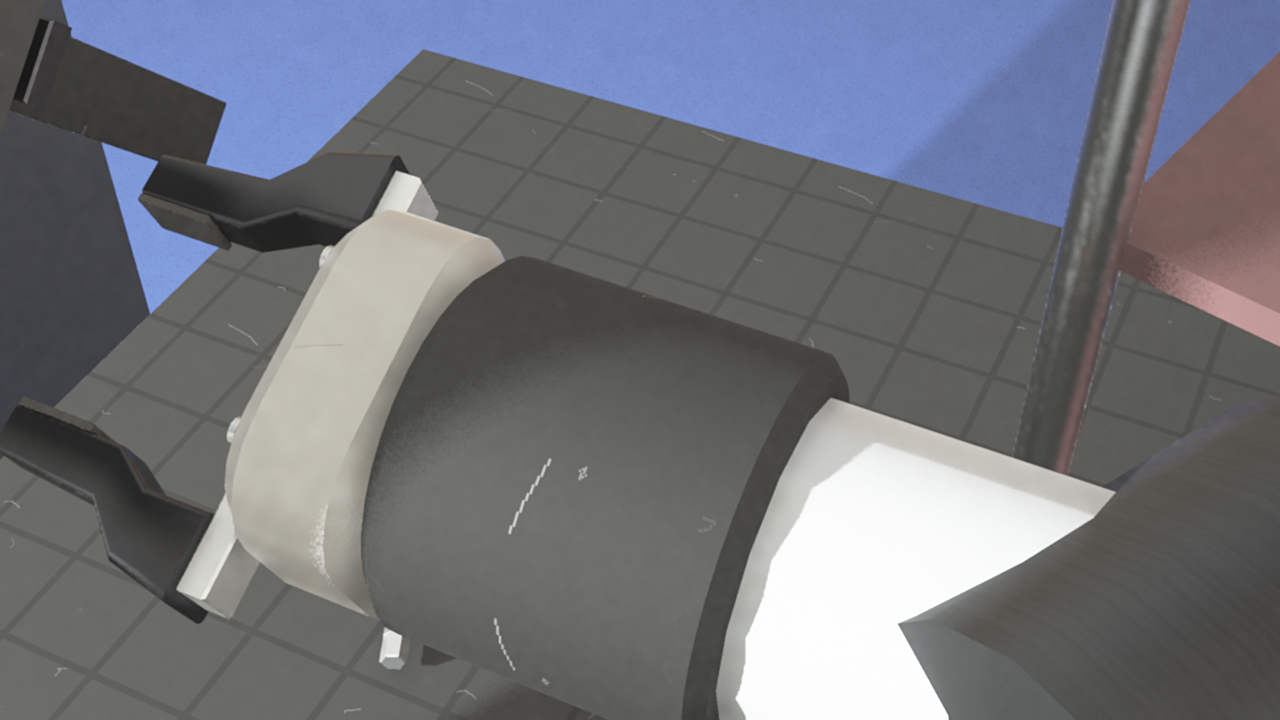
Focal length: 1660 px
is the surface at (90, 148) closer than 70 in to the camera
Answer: Yes.
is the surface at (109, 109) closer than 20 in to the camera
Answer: Yes.
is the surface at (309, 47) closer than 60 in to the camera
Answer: No.
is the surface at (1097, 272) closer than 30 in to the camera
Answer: Yes.
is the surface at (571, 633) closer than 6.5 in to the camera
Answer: No.
